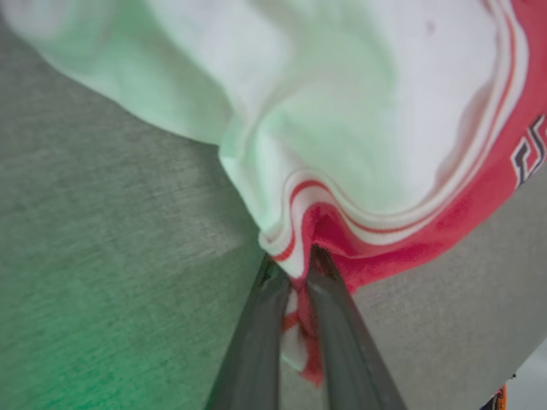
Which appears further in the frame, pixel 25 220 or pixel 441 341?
pixel 441 341

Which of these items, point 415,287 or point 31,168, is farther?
point 415,287

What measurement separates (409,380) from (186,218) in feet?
0.446

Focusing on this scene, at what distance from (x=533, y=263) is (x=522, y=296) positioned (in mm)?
22

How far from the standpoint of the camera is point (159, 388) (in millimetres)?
100

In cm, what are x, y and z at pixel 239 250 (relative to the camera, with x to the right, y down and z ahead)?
(-1.2, 1.6, 10.1)

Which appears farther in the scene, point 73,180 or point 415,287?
point 415,287

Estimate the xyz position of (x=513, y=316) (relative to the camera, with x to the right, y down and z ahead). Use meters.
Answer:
(0.146, 0.069, 0.158)

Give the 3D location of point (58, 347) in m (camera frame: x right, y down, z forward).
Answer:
(-0.066, 0.044, 0.091)

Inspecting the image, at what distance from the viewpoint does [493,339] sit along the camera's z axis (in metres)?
0.156

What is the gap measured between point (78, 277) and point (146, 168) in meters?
0.039

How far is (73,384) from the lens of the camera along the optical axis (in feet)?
0.305

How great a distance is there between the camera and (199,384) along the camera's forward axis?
4.08 inches

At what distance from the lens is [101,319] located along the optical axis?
9.3 cm

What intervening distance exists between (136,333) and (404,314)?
11.0 centimetres

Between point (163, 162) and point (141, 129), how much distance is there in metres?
0.012

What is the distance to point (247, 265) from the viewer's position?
0.337 ft

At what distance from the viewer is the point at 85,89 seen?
3.38 inches

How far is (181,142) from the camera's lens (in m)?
0.093

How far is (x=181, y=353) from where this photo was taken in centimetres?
10.1

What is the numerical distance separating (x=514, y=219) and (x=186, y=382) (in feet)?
0.571
